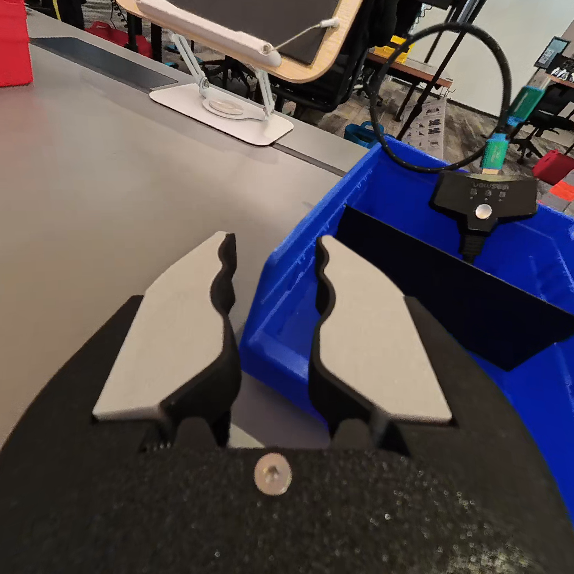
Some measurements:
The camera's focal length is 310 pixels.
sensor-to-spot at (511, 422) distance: 2.6 inches
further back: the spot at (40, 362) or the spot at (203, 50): the spot at (203, 50)
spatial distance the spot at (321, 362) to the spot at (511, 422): 1.5 inches
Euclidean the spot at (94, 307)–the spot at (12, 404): 2.7 inches
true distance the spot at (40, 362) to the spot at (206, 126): 16.4 inches
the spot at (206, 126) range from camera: 18.3 inches
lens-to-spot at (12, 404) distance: 6.5 inches
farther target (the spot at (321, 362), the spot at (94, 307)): the spot at (94, 307)
